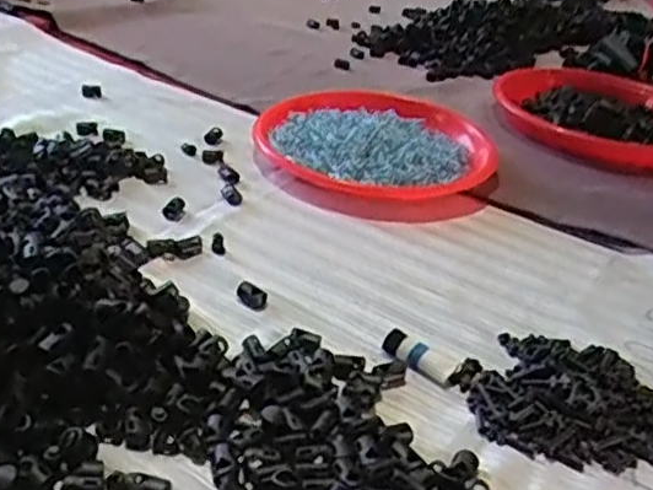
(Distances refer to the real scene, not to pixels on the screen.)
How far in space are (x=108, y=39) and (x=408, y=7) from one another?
0.460 m

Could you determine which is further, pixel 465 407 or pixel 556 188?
pixel 556 188

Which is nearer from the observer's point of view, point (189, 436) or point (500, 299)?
point (189, 436)

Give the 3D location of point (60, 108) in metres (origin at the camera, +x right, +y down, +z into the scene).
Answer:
(-0.260, -0.133, 0.749)

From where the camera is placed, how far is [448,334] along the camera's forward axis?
0.509 meters

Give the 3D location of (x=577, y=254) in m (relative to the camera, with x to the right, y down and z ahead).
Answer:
(0.196, 0.008, 0.592)

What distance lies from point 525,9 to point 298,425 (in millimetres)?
822

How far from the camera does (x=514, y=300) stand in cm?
54.3

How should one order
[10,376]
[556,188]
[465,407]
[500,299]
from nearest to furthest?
1. [10,376]
2. [465,407]
3. [500,299]
4. [556,188]

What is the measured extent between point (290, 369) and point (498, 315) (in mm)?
167

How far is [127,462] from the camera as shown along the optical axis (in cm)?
38.4

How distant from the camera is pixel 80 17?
3.160ft

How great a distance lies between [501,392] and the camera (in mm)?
449

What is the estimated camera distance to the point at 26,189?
1.844 feet

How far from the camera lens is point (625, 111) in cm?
75.6

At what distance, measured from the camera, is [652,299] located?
0.543 metres

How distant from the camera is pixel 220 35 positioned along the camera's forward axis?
3.285ft

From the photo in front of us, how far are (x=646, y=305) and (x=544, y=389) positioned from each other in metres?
0.142

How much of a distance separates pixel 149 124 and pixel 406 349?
385 millimetres

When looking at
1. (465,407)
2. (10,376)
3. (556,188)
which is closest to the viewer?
(10,376)

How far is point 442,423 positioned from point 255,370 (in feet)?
0.363

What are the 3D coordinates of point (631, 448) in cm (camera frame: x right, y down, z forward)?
(17.0, 11.3, 42.1)
